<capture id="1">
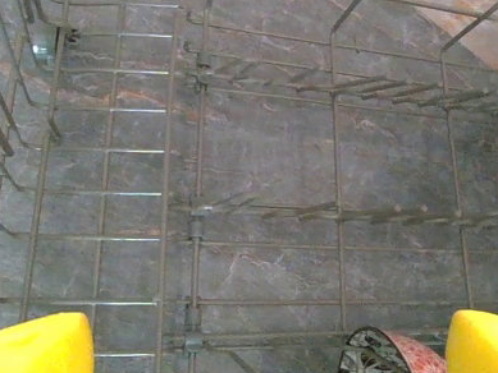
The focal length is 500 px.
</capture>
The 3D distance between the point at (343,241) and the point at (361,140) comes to 4 inches.
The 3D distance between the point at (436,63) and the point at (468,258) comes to 8 inches.
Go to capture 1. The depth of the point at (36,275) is 14 inches.
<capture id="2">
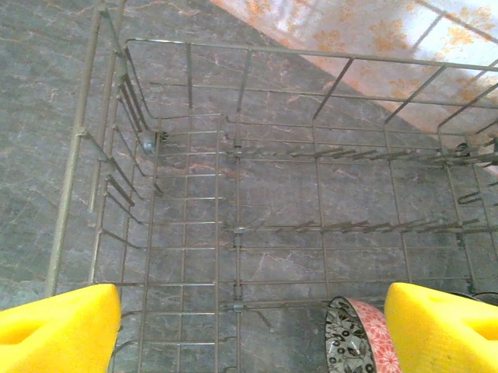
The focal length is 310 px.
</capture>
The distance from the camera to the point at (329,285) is 15 inches.
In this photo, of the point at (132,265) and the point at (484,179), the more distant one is the point at (484,179).
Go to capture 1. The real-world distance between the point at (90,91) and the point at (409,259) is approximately 12 inches.
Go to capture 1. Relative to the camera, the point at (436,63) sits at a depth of 19 inches.
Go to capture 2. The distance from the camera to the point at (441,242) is 17 inches.
